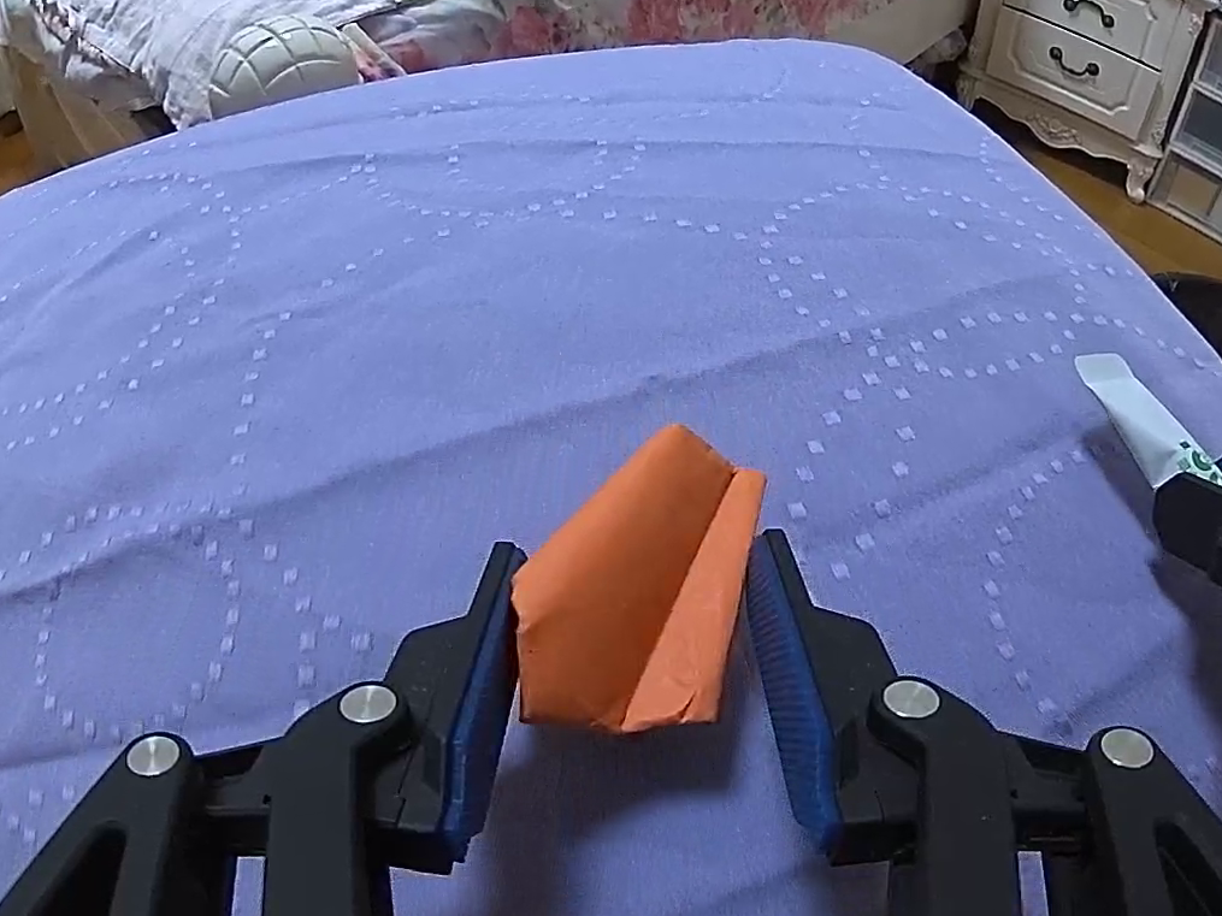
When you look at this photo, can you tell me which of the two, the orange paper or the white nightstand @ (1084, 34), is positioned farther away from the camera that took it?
white nightstand

